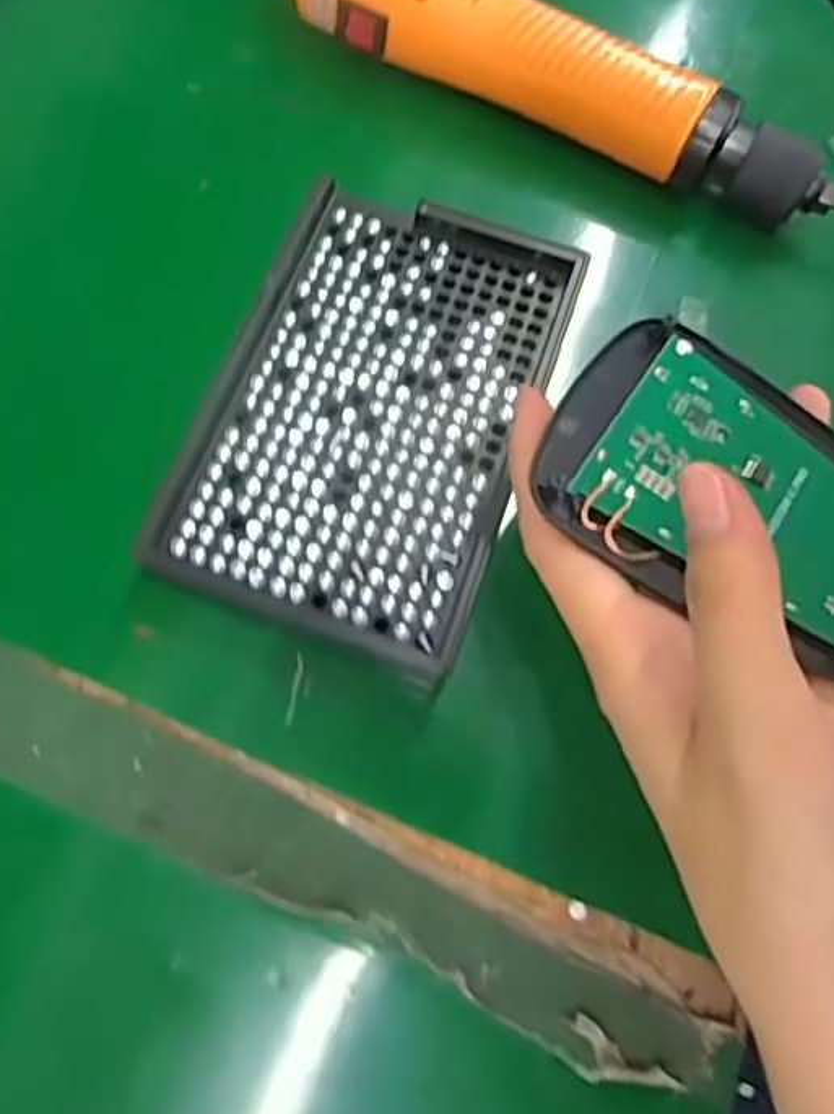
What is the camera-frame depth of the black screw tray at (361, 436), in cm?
26.6
